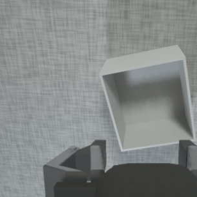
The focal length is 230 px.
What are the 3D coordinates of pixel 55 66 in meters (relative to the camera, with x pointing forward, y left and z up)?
(0.350, 0.062, 0.049)

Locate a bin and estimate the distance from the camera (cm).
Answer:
[149, 98], 34.1 cm

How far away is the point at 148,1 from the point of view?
0.939 feet

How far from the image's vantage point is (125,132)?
0.349m

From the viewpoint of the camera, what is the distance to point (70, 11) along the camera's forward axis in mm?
312

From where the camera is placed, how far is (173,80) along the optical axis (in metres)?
0.322

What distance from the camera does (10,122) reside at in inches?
16.13

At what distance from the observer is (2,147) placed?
0.437 m

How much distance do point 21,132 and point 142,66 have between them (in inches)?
10.18

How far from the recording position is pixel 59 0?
0.308 metres

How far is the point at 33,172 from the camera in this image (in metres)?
0.451

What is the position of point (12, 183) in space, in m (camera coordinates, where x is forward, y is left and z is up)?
(0.472, 0.164, -0.164)

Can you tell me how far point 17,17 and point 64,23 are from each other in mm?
66
